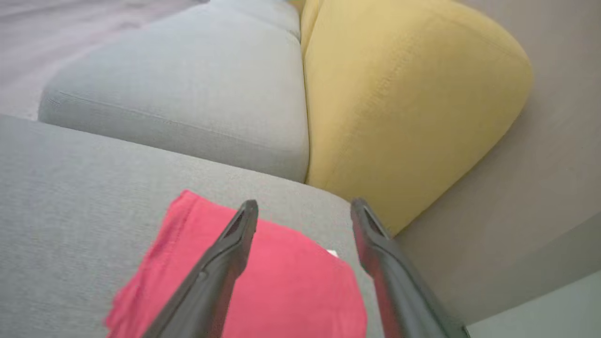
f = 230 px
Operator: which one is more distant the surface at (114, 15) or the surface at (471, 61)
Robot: surface at (114, 15)
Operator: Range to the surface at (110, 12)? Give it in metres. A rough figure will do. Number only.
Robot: 1.69
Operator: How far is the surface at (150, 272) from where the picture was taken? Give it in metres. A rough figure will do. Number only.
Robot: 0.18
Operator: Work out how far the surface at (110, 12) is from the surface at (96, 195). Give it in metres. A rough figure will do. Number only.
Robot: 2.34
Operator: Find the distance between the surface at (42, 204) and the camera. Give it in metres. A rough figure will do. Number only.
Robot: 0.22
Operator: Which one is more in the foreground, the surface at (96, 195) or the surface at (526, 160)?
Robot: surface at (96, 195)
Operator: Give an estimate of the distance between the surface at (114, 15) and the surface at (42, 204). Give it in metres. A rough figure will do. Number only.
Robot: 2.27
